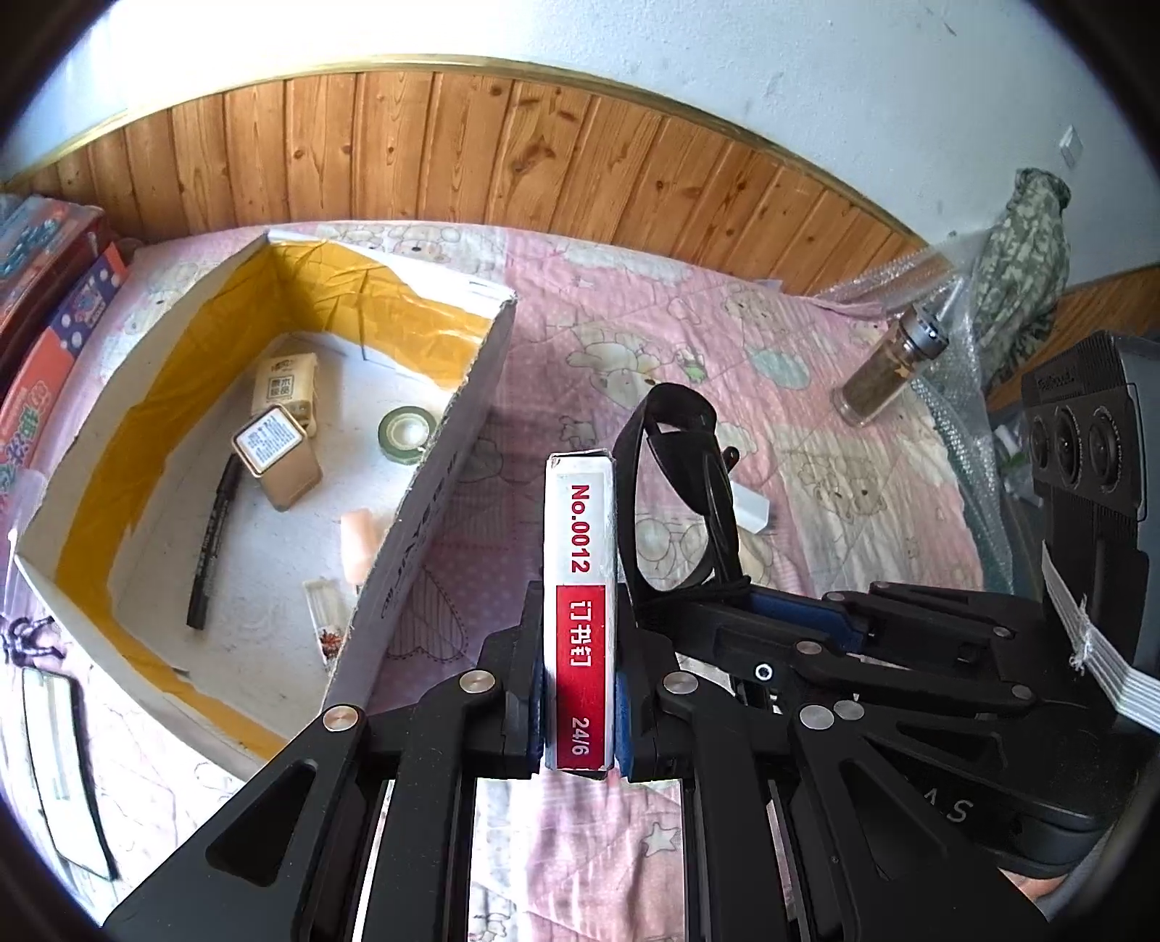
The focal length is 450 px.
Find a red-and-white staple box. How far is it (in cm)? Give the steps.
Pixel: (581, 580)
Opposite edges: (543, 612), (616, 612)
Size in pixels = 616 - 543 = 73 px
True size ~ 1.4 cm
Distance = focal length * true size / size in pixels = 450 * 1.4 / 73 = 8.6 cm
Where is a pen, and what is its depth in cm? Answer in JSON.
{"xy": [213, 536], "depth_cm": 23.6}
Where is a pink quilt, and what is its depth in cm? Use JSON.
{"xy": [834, 450], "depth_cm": 47.5}
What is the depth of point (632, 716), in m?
0.072
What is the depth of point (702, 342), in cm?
49.3
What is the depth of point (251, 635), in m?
0.225
